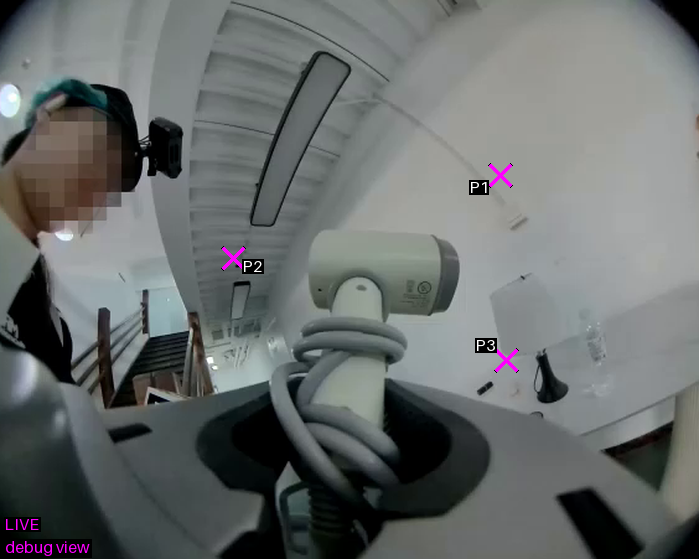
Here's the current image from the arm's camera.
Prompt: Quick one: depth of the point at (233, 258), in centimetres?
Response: 224.8 cm

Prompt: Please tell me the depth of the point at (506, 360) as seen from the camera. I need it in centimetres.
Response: 70.0 cm

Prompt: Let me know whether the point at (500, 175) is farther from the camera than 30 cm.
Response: yes

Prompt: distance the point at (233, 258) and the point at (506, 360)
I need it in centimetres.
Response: 283.6 cm

